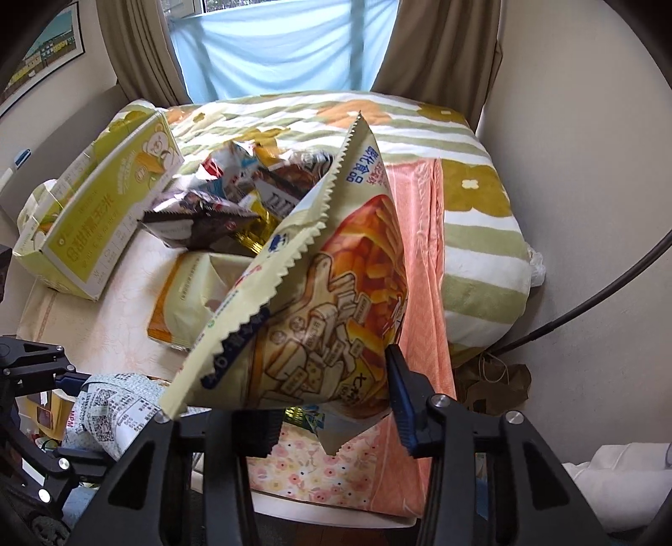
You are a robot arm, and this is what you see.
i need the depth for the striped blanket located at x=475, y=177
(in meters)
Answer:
Somewhere near 0.625 m.
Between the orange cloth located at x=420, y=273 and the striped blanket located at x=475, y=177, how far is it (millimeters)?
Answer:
Approximately 616 mm.
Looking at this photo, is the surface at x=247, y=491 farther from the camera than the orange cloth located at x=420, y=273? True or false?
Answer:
false
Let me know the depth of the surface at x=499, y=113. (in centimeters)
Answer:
I'd estimate 81.4 cm.
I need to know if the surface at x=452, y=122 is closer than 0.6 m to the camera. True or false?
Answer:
false
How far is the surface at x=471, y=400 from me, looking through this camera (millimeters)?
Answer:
That's 617 mm.
